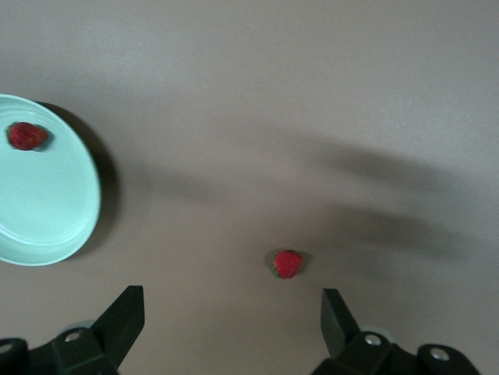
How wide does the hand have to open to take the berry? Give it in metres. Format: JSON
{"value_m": 0.029}
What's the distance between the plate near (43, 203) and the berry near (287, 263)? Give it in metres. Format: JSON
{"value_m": 0.302}
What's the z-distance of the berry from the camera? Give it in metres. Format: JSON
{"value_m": 0.341}
